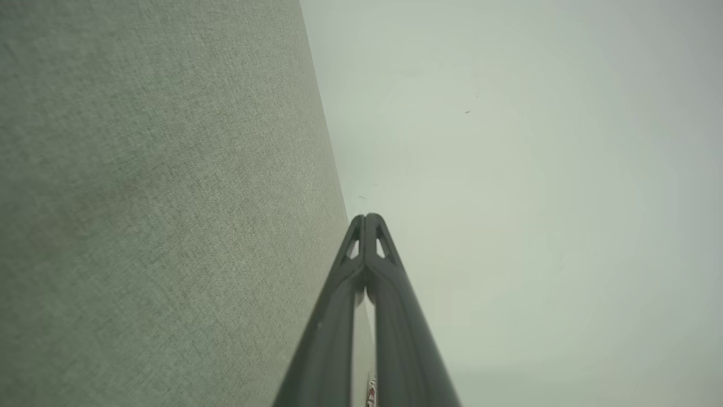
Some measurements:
- the surface at <108, 234> to the surface at <630, 165> dist (cm): 68.0
- Euclidean distance the surface at <231, 239> to the surface at <133, 258> (cm): 7.2
- depth offset the surface at <630, 165> relative to the surface at <108, 234> (cm): 33.7
- depth at the surface at <603, 118> (cm): 43.6
- line length the surface at <603, 118> to the surface at <632, 120> (cm): 4.7
